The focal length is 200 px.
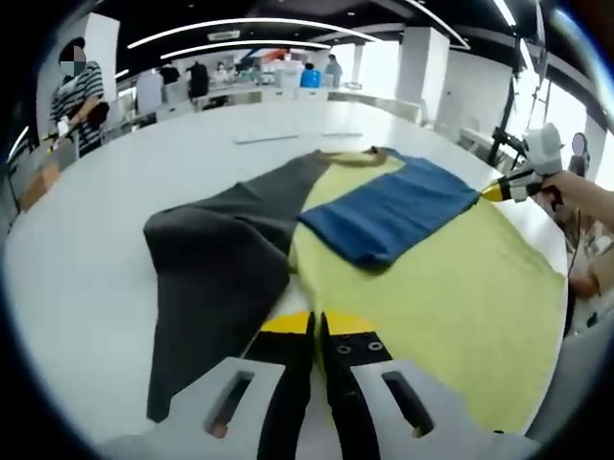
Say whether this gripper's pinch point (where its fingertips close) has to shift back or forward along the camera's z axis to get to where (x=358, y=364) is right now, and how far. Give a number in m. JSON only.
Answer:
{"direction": "back", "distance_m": 0.062}

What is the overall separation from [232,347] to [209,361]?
0.058 ft

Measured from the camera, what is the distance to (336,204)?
0.197 metres

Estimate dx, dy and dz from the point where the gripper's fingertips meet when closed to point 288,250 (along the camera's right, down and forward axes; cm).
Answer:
(-1.8, -3.2, 2.7)

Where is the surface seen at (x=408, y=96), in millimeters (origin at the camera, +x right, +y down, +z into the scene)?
(1850, -2602, 3138)

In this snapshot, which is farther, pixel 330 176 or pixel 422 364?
pixel 330 176

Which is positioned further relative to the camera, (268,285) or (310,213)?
(310,213)

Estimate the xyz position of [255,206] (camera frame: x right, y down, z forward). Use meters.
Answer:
(-0.057, -0.019, 0.187)

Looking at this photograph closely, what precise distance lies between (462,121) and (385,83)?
2.831m

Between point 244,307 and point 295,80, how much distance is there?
2494mm

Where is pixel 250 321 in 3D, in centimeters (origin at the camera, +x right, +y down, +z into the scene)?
(-3.9, 5.8, 11.0)

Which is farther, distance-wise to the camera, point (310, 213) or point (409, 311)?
point (310, 213)

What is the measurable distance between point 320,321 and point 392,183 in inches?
7.60

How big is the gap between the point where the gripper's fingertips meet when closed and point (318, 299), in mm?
6

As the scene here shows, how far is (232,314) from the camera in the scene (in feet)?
0.357

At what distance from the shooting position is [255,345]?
0.075 metres

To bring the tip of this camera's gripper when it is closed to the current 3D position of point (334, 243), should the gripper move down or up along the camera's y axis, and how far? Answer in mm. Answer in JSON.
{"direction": "up", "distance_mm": 37}

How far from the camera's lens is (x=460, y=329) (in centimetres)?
10.9

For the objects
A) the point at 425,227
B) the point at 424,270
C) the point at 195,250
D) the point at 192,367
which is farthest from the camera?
the point at 425,227

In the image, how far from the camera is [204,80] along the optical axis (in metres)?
1.419

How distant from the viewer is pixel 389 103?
2.504 m

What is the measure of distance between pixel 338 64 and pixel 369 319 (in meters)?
4.378

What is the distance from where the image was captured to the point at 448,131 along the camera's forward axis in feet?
8.335

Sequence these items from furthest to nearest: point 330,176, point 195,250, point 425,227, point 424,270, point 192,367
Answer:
1. point 330,176
2. point 425,227
3. point 424,270
4. point 195,250
5. point 192,367

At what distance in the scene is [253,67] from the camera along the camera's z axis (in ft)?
13.387

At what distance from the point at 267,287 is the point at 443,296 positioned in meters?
0.134

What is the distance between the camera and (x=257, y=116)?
53.5 cm
